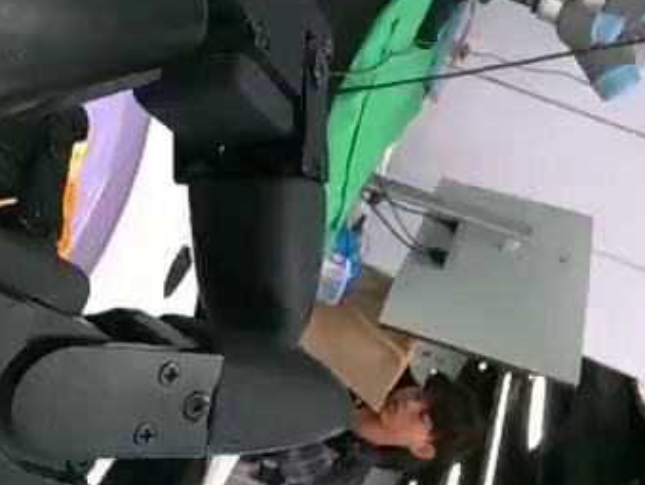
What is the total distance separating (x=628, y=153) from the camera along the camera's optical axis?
6.798ft

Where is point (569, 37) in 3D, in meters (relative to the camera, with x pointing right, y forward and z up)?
(0.420, 1.356, 0.355)

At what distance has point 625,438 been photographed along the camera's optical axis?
15.416ft

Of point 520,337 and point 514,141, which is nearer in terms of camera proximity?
point 520,337

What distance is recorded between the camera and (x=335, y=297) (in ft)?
4.46

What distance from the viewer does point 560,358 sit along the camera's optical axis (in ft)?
4.17

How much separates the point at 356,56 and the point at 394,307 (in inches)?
24.10

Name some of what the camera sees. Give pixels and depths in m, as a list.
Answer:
- plate (105,172): 0.444 m

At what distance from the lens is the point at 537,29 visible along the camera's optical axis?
6.542 feet

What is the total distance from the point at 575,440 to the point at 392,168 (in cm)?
324.2

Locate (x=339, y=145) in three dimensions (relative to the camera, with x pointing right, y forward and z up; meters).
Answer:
(0.018, 0.913, 0.117)

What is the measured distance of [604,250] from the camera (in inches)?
86.30

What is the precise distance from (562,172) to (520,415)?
142.12 inches

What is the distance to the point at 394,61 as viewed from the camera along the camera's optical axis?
3.185 ft

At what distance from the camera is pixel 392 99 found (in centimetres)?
113.9

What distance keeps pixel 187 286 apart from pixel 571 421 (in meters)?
4.58

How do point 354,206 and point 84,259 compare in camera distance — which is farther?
point 354,206

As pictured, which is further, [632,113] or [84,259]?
[632,113]
